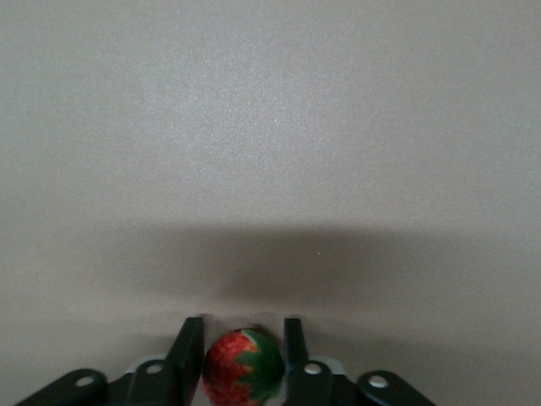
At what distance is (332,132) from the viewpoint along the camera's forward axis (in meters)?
0.156

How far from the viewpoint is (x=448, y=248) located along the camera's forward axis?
0.159 m

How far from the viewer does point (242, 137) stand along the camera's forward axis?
6.16 inches

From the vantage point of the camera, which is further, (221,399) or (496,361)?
(496,361)

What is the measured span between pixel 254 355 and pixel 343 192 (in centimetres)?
7.5

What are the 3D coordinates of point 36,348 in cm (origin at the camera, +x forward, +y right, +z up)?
(16.3, -10.5, -6.5)

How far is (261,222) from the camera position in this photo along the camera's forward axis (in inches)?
6.25

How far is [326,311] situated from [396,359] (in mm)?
37

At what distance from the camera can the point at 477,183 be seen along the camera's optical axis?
15.7cm

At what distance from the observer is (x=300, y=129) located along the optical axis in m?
0.156

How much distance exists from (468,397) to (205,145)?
15.9 centimetres

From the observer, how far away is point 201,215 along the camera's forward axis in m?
0.159

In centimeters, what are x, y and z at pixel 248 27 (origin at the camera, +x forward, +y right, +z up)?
(15.3, -0.9, 7.3)

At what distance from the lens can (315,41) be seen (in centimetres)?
15.4

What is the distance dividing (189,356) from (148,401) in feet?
0.138

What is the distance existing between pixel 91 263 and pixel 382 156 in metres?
0.134

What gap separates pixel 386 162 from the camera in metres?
0.157

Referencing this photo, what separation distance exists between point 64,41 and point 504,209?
20.0 cm

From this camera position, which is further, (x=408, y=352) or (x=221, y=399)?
(x=408, y=352)

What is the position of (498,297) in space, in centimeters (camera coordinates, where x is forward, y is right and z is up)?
(16.0, 9.8, -4.1)
